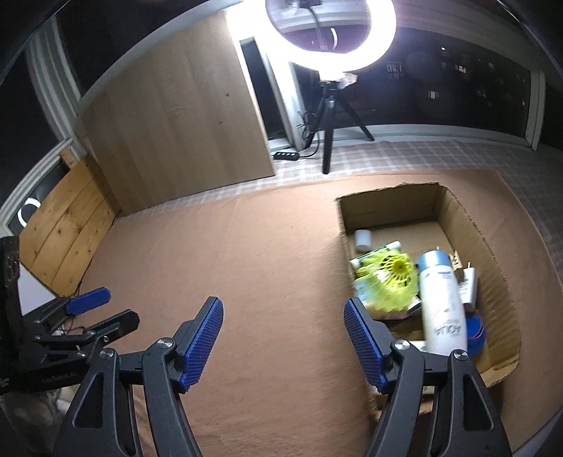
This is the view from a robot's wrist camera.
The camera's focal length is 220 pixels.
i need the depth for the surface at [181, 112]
377 mm

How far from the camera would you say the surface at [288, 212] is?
368 mm

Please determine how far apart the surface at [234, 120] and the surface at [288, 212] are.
228 mm

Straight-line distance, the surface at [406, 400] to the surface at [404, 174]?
412 mm

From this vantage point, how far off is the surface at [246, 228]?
373 mm

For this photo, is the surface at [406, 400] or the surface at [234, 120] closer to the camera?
the surface at [406, 400]

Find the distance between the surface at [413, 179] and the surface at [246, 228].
324 mm

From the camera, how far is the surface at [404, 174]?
358 mm

